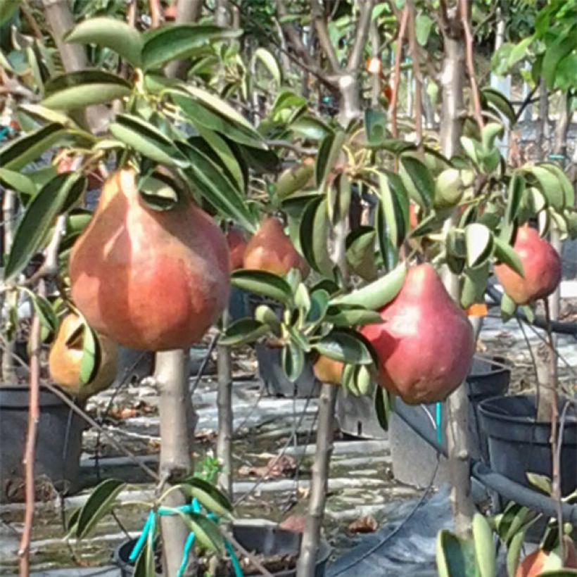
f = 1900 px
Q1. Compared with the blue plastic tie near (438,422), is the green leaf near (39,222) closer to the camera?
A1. Yes

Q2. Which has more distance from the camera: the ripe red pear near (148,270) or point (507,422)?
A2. point (507,422)

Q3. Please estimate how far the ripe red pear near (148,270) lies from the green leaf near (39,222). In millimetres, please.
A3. 74

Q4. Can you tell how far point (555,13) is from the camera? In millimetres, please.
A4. 3022

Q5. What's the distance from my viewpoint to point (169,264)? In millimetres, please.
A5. 1118

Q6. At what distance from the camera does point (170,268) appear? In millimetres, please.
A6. 1117

